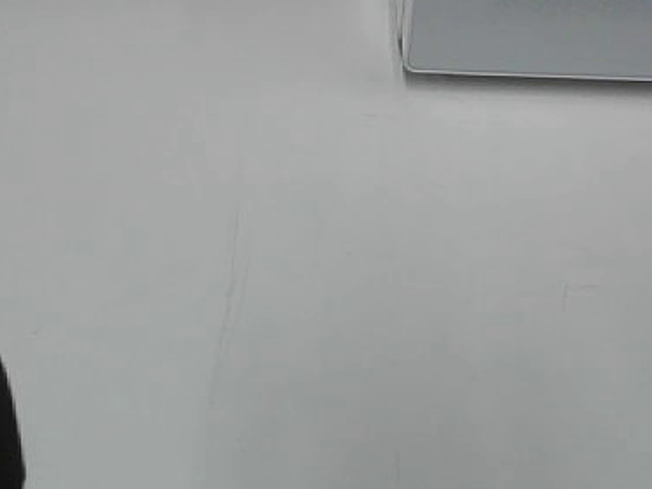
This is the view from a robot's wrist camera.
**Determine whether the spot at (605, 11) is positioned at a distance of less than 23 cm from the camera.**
no

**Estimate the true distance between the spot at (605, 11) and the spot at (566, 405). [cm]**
about 23.1 cm

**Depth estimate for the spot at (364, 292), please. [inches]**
about 17.4 in

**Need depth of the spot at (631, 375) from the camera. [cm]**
about 41.3 cm

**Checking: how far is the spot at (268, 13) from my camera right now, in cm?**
about 59.1 cm

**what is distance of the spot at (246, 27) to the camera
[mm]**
about 582 mm

